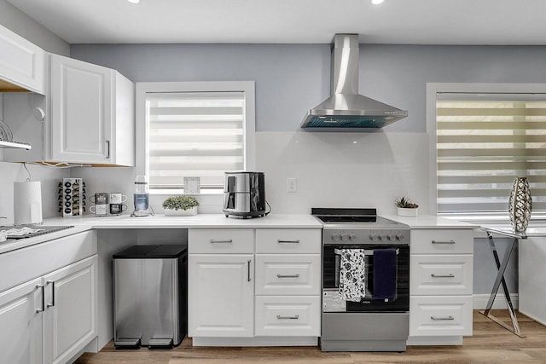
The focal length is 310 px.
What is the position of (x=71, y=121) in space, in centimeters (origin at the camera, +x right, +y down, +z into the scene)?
(-139, -42, 216)

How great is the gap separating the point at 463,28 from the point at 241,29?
1.75 meters

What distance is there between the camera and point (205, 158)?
278 centimetres

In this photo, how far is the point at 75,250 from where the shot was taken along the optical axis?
1.86 meters

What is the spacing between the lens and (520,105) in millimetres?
2834

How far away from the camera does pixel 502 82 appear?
2.78 metres

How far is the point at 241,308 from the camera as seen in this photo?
2105 millimetres

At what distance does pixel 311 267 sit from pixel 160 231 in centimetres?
140

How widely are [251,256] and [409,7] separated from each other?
6.65 feet

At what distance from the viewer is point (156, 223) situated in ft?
6.97

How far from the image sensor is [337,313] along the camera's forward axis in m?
2.09

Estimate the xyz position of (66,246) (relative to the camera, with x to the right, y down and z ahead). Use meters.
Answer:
(-1.17, 0.37, 1.78)

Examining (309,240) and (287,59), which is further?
(287,59)

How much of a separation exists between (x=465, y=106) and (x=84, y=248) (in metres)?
3.23

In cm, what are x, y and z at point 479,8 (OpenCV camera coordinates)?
(144, -121, 219)

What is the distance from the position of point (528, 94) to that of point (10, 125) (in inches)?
159

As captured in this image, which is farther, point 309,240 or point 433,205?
point 433,205

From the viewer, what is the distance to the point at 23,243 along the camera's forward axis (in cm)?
146

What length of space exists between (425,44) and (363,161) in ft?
3.83

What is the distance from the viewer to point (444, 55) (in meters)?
2.76

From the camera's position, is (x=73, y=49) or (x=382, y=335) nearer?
(x=382, y=335)
